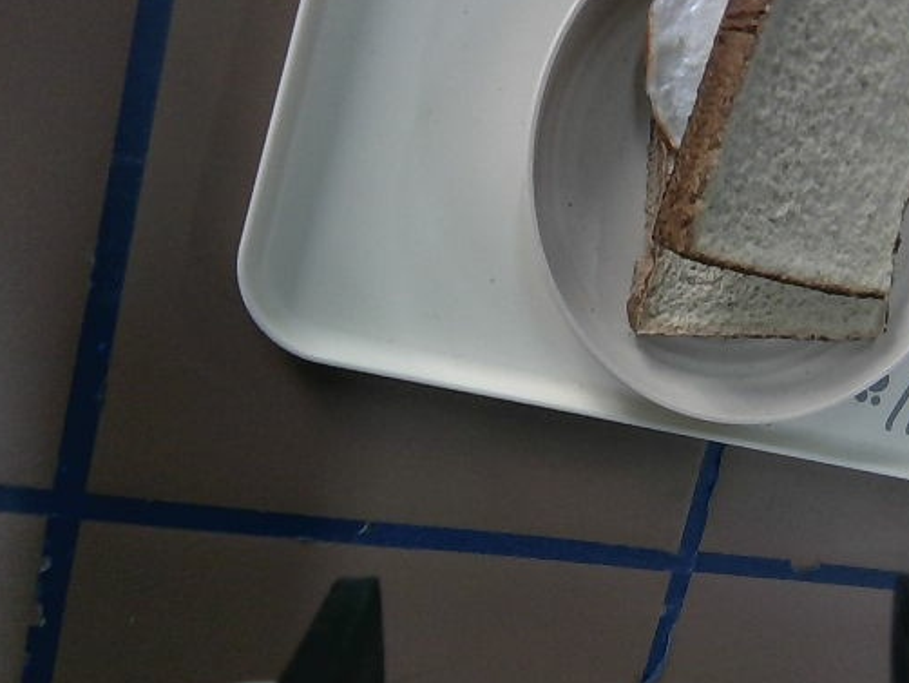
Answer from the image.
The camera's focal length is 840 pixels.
From the gripper's perspective, how far above or below its aim is the bread at (x=815, y=133), in millimetres? A rough figure will do. Use a full sentence.

For the arm to point straight at the bread at (x=815, y=133), its up/down shift in the gripper's own frame is 98 millimetres up.

From the gripper's perspective, how far above or below its aim is the plate at (x=578, y=258), in millimetres? A rough figure will do. Use a full sentence.

For the arm to point straight at the plate at (x=578, y=258), its up/down shift in the gripper's own frame is 54 millimetres up.

From the gripper's perspective, how far above or below its aim is the tray at (x=379, y=205), in millimetres? A rough figure will do. Use a full sentence.

For the arm to point straight at the tray at (x=379, y=205), its up/down shift in the gripper's own frame is 74 millimetres up.

Camera-to-bread at (x=815, y=133) range, in millimetres? A rough figure will do. Use a full sentence.

The z-distance from the camera to the bread at (x=815, y=133) is 285 millimetres.

